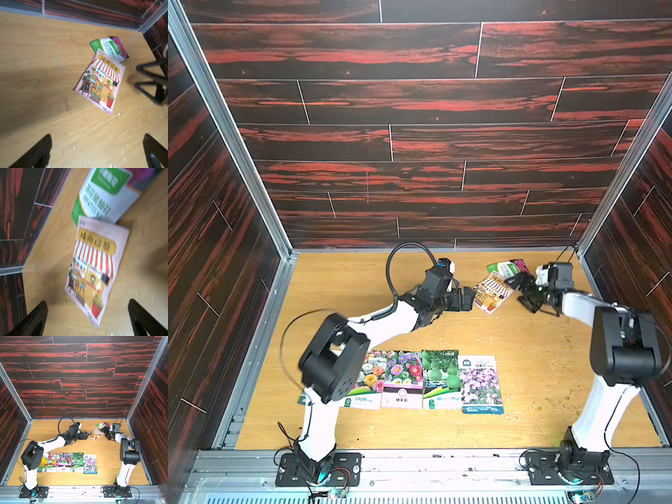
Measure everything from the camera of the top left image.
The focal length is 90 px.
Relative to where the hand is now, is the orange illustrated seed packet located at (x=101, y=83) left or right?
From what I can see, right.
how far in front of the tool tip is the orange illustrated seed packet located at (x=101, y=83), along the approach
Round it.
18 cm in the pointing direction.
